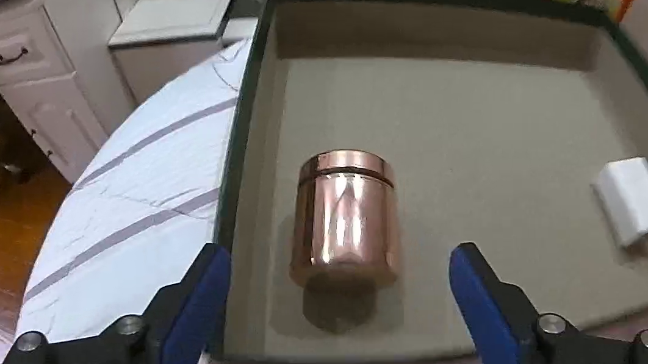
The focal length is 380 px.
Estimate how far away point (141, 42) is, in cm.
78.4
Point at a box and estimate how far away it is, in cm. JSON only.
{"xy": [496, 102], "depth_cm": 25.0}
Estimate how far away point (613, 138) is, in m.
0.232
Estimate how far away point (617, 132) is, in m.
0.235
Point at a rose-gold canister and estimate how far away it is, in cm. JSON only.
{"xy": [346, 234], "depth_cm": 14.1}
